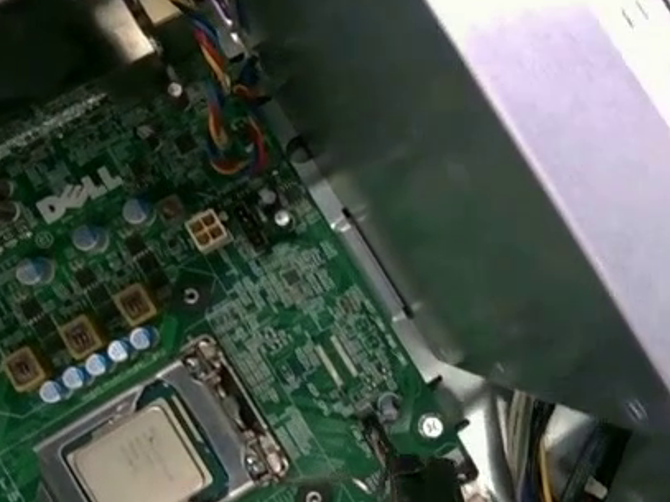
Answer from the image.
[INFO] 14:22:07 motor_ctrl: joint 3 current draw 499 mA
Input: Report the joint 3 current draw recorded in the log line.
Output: The joint 3 current draw was 499 mA.
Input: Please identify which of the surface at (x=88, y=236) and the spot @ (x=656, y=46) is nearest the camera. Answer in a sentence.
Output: The spot @ (x=656, y=46) is the nearer one.
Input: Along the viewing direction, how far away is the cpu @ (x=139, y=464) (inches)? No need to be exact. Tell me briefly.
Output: Looks like 8 inches.
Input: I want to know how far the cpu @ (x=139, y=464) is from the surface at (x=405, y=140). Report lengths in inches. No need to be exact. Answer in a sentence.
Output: It comes to 5 inches.
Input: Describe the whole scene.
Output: The inside of an opened computer is shown, with a green circuit board filling the left side. A processor sits in a metal socket near the bottom, with rows of capacitors above it and bundles of colored wires at the top. A large grey metal panel covers much of the right side.
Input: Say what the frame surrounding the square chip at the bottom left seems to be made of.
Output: Shiny metal
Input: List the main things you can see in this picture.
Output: Circuit board, processor, capacitors, colored wires, metal panel
